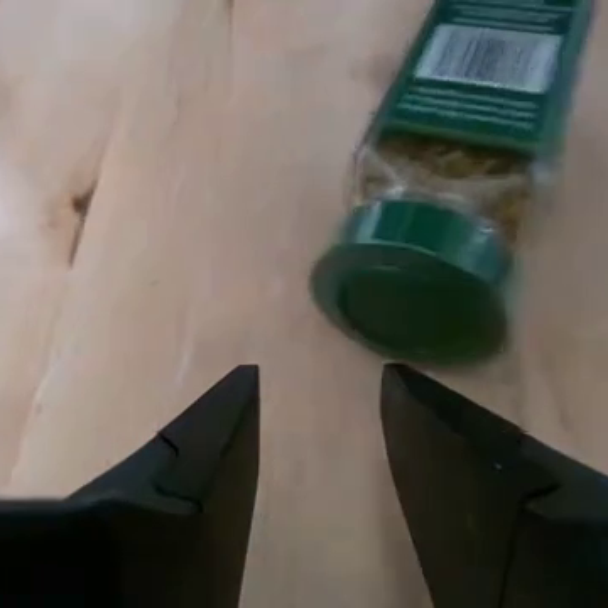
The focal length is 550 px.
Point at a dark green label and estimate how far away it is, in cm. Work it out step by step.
Pixel: (488, 70)
Opposite edges: (411, 53), (573, 79)
Span in pixels = √((573 - 411)² + (79 - 53)²) = 164 px
Physical span ≈ 3.9 cm
Depth = focal length · physical span / span in pixels = 550 · 3.9 / 164 = 13.1 cm
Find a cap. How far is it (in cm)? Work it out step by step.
Pixel: (411, 272)
Opposite edges: (313, 273), (502, 287)
Span in pixels = √((502 - 313)² + (287 - 273)²) = 190 px
Physical span ≈ 4.1 cm
Depth = focal length · physical span / span in pixels = 550 · 4.1 / 190 = 11.9 cm
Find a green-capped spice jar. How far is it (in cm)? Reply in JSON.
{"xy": [463, 141], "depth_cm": 12.0}
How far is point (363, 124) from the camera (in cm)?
19.0
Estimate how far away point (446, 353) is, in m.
0.13
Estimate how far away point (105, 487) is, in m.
0.06
